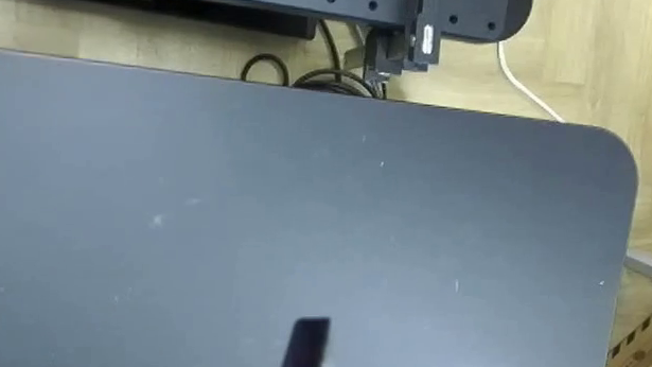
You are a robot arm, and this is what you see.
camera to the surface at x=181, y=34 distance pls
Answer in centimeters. 146.7 cm
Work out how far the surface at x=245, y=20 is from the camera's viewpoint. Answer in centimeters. 134.8 cm
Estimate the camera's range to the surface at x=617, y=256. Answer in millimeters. 726 mm
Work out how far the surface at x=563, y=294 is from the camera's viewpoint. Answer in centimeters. 72.2 cm
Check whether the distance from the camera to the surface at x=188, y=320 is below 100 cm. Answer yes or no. Yes
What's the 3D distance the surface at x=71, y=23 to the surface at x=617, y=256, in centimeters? 107.0 cm
